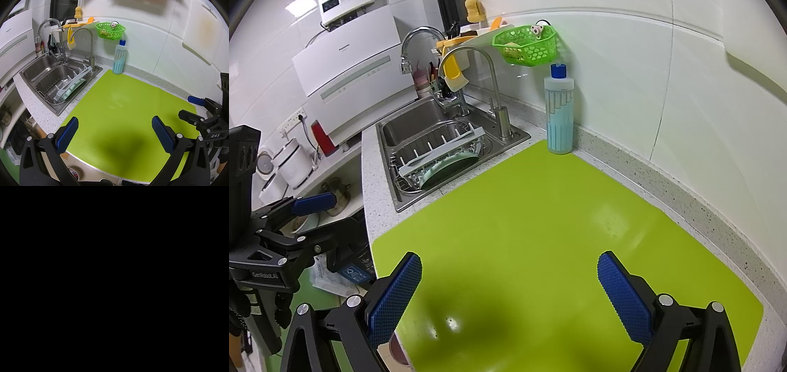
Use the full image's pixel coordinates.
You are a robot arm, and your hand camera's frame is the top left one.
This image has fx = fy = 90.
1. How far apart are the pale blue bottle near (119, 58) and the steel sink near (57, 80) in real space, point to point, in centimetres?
48.4 centimetres
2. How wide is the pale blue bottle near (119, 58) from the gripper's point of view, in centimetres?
6.1 centimetres
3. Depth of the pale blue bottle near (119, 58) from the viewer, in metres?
0.455 metres
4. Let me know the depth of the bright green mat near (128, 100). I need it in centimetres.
41.2 centimetres
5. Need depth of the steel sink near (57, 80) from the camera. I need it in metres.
0.564 metres
